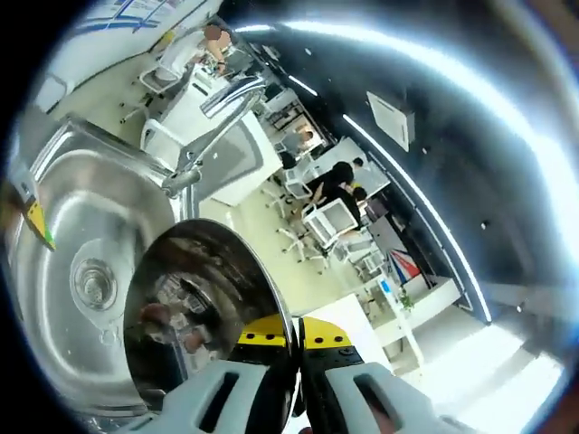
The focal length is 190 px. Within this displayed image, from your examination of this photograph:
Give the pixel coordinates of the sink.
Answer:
[63, 226]

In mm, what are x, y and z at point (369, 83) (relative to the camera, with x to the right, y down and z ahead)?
(1132, -2248, 2343)

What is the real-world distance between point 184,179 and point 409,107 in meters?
2.883

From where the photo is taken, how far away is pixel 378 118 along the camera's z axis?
2.839 m

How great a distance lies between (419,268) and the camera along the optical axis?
14.190ft

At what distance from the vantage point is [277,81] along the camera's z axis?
4.690m

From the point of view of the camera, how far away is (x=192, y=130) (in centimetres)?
114.0

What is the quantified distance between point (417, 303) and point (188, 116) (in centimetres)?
546.3

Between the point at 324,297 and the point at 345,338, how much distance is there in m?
2.843

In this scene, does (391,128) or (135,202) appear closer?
(135,202)

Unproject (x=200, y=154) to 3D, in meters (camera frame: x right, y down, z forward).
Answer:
(-0.201, -0.139, 0.334)

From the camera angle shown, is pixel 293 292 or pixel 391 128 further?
pixel 391 128

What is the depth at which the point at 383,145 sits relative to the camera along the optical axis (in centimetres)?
360.5

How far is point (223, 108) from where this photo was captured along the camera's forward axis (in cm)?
17.9

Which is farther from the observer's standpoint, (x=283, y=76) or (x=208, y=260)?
(x=283, y=76)

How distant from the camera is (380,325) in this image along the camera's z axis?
2873 millimetres

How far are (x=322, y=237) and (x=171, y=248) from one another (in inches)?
94.53

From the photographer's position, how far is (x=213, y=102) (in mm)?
168
